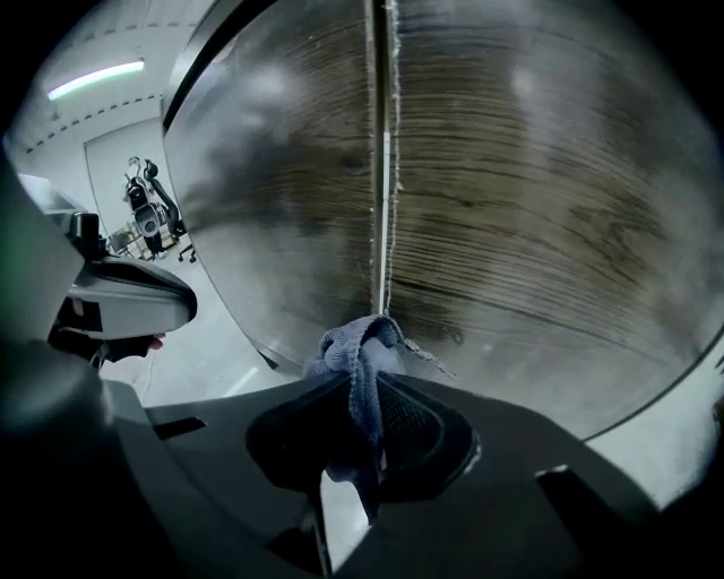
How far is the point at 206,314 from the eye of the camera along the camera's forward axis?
73.1 centimetres

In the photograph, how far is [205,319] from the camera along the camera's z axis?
0.71 m

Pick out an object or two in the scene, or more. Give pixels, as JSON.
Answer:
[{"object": "cabinet doors", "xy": [542, 202]}, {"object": "blue-grey cloth", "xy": [359, 346]}]

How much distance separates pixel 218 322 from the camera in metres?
0.70
